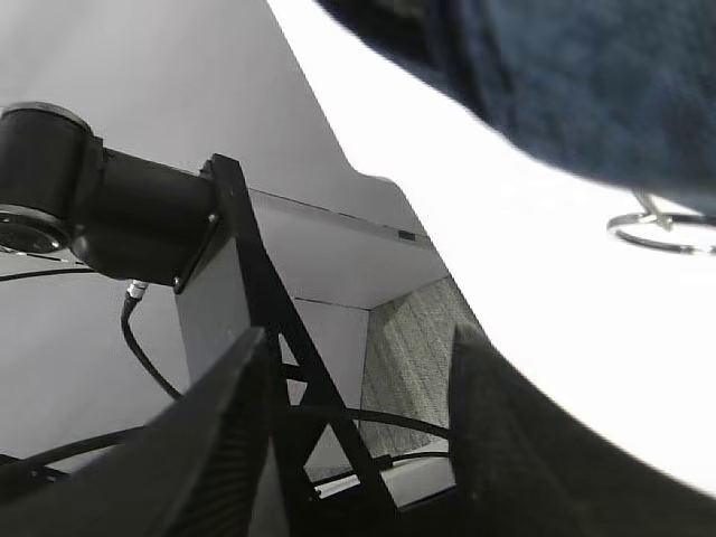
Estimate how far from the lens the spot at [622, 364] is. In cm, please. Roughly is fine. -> The spot at [622, 364] has a depth from the camera of 16 centimeters.
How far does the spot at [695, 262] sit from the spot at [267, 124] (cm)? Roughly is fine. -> The estimated distance from the spot at [695, 262] to the spot at [267, 124] is 94 centimeters.
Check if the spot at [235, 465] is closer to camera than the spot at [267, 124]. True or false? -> True.
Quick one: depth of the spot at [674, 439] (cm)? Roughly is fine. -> From the viewpoint of this photo, the spot at [674, 439] is 15 centimeters away.
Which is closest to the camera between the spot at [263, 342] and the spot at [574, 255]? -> From the camera's viewpoint, the closer of the spot at [263, 342] and the spot at [574, 255] is the spot at [263, 342].
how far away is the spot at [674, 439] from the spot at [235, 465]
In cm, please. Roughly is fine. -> The spot at [674, 439] lies at a distance from the spot at [235, 465] of about 12 centimeters.
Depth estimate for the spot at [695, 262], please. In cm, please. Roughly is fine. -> The camera's distance to the spot at [695, 262] comes out to 15 centimeters.
